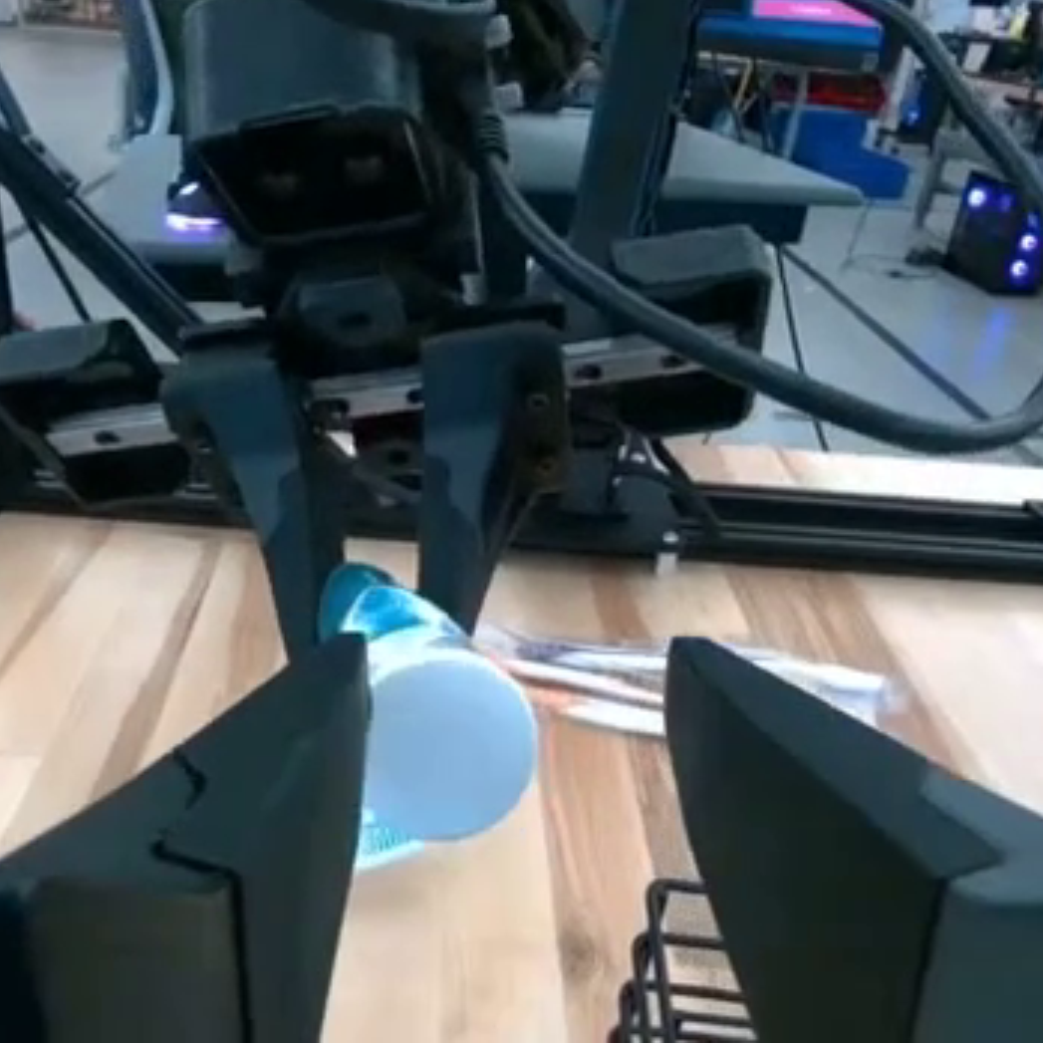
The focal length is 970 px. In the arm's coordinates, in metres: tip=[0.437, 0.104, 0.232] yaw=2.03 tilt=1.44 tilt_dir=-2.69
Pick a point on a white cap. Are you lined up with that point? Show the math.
White cap: at (455, 724)
Going straight down, the gripper lands at: (501, 787)
Offset right in the picture ≈ -0.007 m
Offset up in the picture ≈ 0.002 m
Picture right, in the arm's axes = (cos(yaw), sin(yaw)) = (cos(2.03), sin(2.03)) = (-0.443, 0.896)
Picture up, in the arm's axes = (-sin(yaw), cos(yaw)) = (-0.896, -0.443)
Move = offset right × picture right + offset up × picture up = -0.007 × (-0.443, 0.896) + 0.002 × (-0.896, -0.443) = (0.001, -0.007) m
Target = tip + move = (0.437, 0.104) + (0.001, -0.007) = (0.438, 0.097) m
Length of the move = √(0.001² + (-0.007)²) = 0.007 m
Lined up (within 0.02 m)? 0.007 < 0.02, so yes
